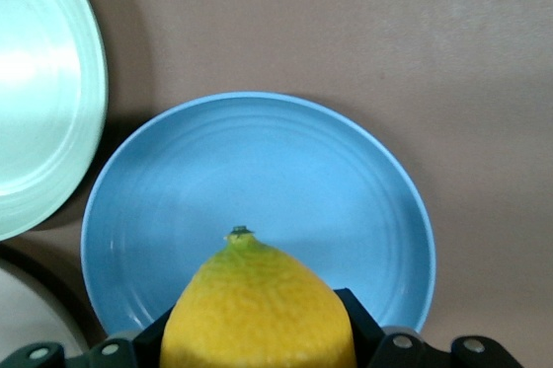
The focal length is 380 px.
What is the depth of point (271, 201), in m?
0.23
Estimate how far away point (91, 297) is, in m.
0.22
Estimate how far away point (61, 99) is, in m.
0.22
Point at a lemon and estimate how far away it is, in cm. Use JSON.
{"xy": [258, 326], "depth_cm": 9.7}
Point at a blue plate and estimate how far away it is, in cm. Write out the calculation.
Pixel: (276, 165)
Endpoints: (84, 213), (425, 210)
Size in pixels = √((425 - 84)² + (213 - 210)²) = 341 px
Actual size ≈ 18.2 cm
Depth = focal length · actual size / size in pixels = 380 · 18.2 / 341 = 20.3 cm
